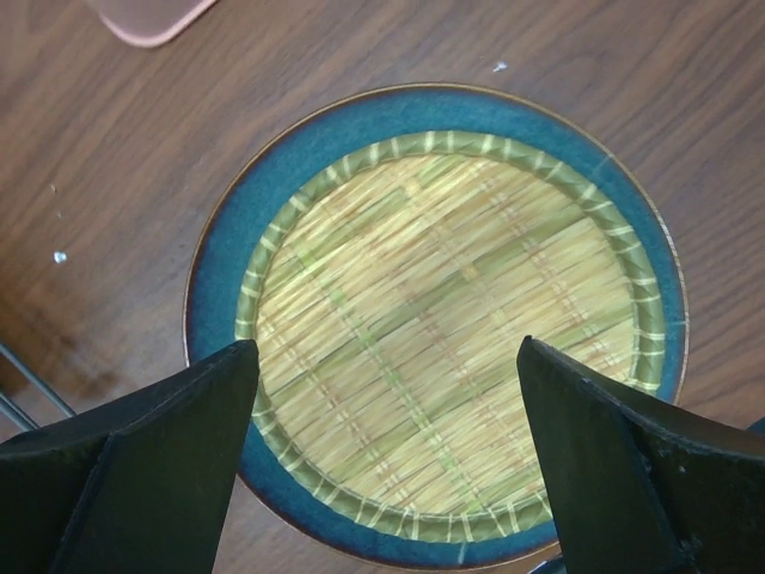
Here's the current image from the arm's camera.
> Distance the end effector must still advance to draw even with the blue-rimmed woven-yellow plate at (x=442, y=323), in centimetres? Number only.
4.1
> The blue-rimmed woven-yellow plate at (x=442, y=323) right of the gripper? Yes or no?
yes
